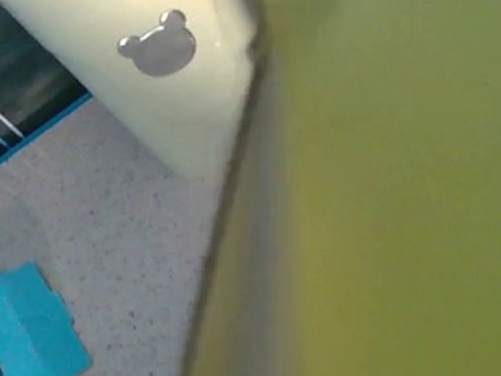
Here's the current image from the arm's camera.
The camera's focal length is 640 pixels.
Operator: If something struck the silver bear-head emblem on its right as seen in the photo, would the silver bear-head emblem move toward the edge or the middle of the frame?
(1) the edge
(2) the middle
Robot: (1) the edge
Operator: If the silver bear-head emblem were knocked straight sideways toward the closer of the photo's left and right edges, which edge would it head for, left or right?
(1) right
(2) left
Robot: (2) left
